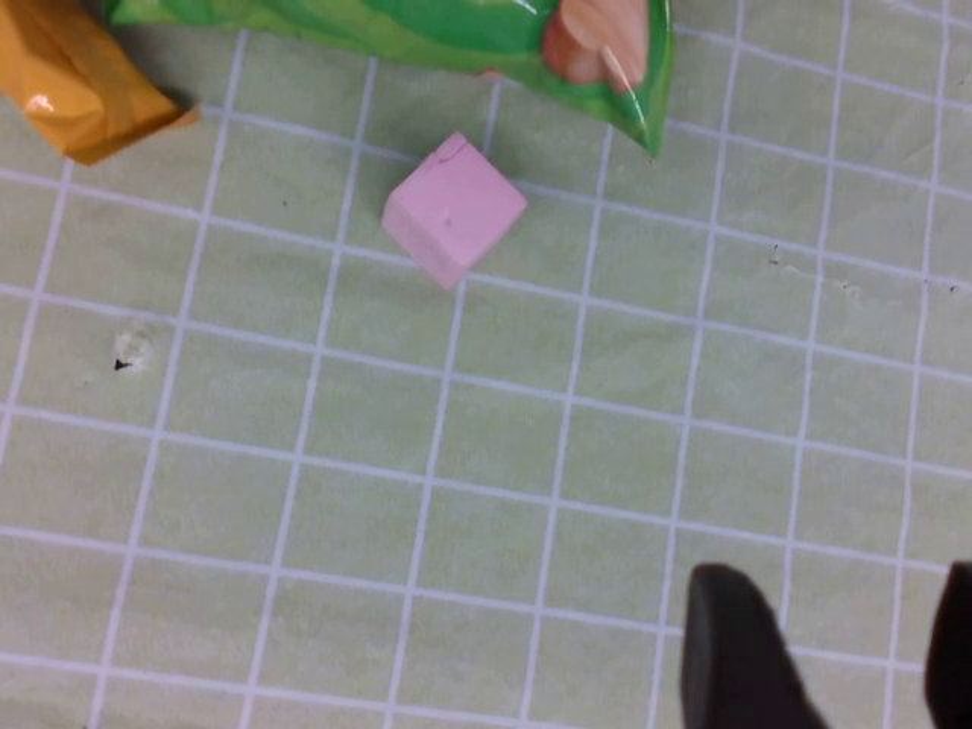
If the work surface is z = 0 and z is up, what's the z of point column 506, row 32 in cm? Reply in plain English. Its height is 4.7 centimeters.
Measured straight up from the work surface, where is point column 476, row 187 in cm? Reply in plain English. It's 3.5 centimeters up.
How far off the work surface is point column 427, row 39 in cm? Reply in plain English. Its height is 3.4 centimeters.
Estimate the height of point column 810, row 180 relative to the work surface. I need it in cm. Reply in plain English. It's 0.0 centimeters up.
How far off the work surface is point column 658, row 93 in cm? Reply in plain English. Its height is 3.6 centimeters.
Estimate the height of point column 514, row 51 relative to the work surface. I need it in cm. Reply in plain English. Its height is 4.2 centimeters.
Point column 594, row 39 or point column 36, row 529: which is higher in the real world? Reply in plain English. Point column 594, row 39 is higher.
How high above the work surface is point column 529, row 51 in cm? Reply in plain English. Its height is 4.3 centimeters.
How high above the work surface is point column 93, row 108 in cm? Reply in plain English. Its height is 4.5 centimeters.
